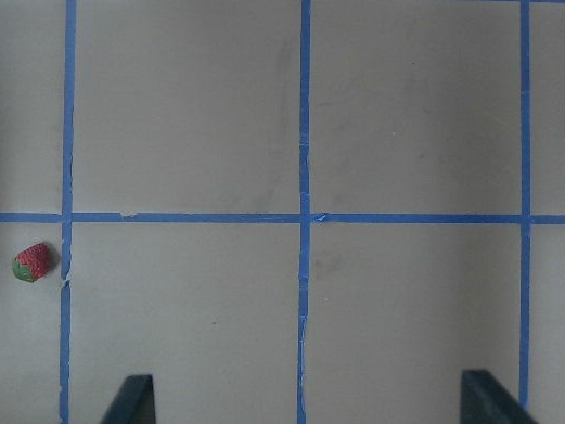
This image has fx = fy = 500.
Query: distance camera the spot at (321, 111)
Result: Roughly 526mm from the viewpoint.
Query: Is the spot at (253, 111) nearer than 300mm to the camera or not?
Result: no
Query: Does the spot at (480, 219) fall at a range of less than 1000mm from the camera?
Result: yes
